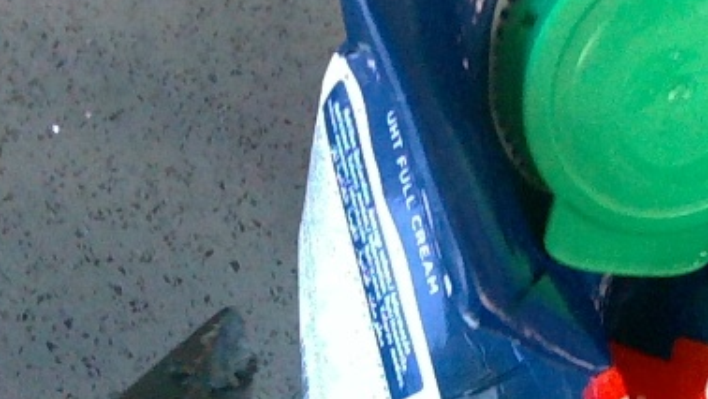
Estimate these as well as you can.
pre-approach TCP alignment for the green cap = 1.0 centimeters right, 4.5 centimeters up
